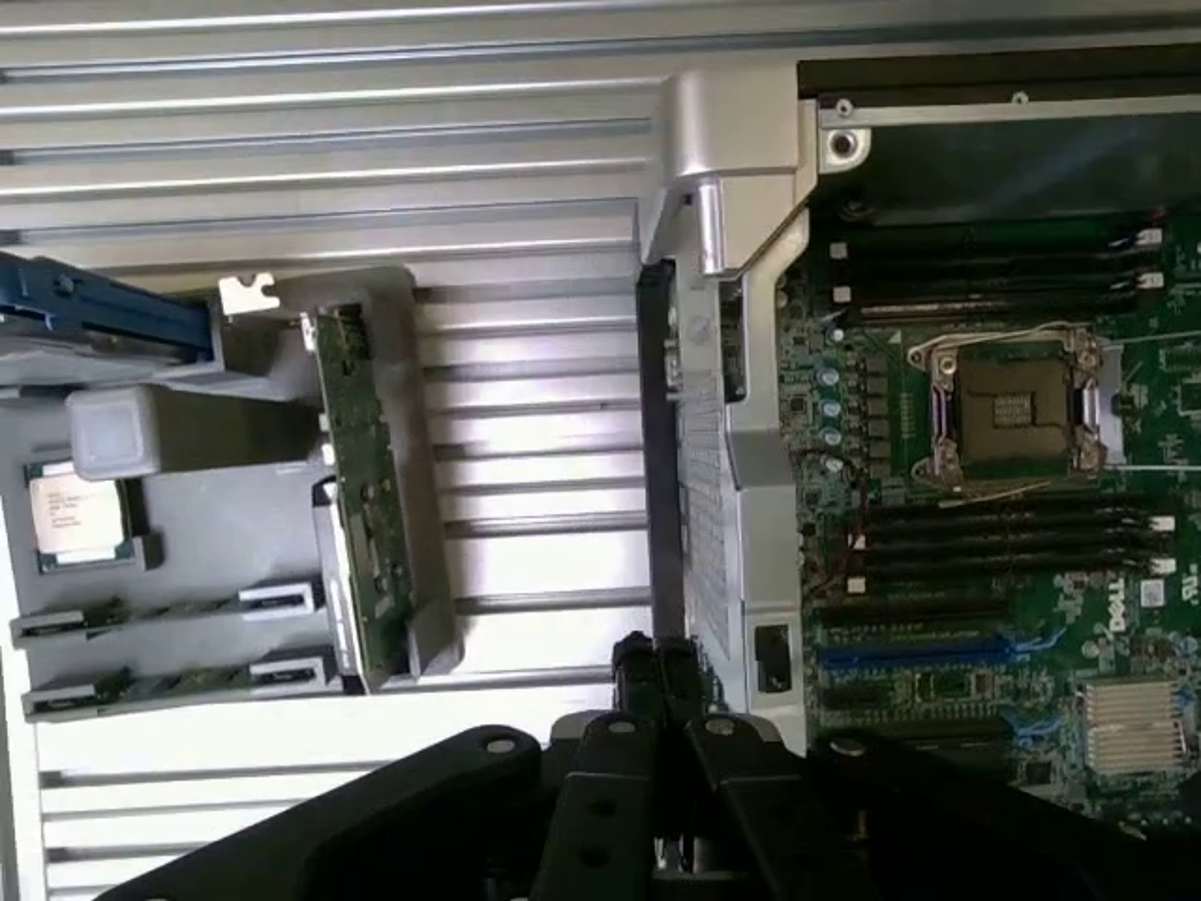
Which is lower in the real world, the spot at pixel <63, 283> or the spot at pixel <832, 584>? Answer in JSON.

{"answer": "spot at pixel <832, 584>"}

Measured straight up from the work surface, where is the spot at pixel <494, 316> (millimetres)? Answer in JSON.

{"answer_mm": 0}

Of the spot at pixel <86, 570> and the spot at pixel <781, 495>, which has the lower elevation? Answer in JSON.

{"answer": "spot at pixel <86, 570>"}

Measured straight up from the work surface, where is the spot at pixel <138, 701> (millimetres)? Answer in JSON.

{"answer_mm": 24}

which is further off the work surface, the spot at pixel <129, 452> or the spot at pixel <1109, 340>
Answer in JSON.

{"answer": "spot at pixel <129, 452>"}

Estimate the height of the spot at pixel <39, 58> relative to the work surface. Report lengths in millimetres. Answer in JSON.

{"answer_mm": 0}

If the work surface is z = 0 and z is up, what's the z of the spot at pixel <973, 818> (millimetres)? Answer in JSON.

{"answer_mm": 290}

